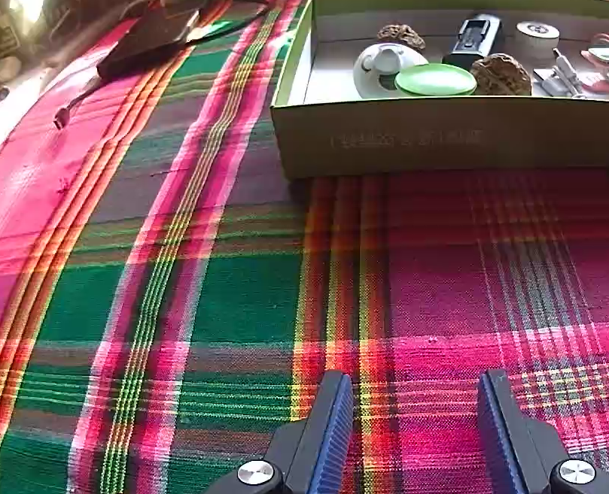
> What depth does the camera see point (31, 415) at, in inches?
The depth is 5.6 in.
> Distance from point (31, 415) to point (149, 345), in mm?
Looks like 57 mm.
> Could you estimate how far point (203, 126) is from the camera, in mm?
I'd say 244 mm.
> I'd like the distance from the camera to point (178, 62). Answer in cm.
31.9 cm or so.
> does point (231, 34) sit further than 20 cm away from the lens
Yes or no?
Yes.
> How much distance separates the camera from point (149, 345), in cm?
15.4 cm from the camera.
